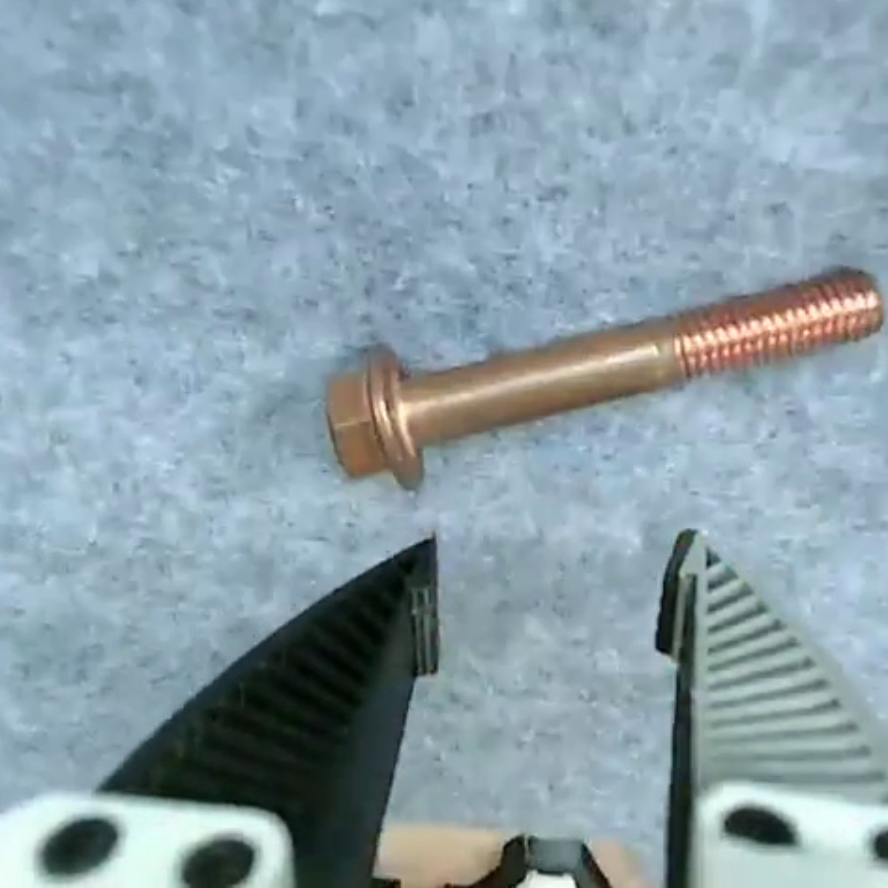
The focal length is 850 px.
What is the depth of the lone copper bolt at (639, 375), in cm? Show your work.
Physical span ≈ 7.2 cm
Endpoints: (329, 428), (863, 337)
Span in pixels = √((863 − 329)² + (428 − 337)²) = 542 px
Distance from the camera = focal length × physical span / span in pixels = 850 × 7.2 / 542 = 11.3 cm
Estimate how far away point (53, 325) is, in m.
0.120
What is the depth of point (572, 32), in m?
0.097
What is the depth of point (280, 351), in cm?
12.0
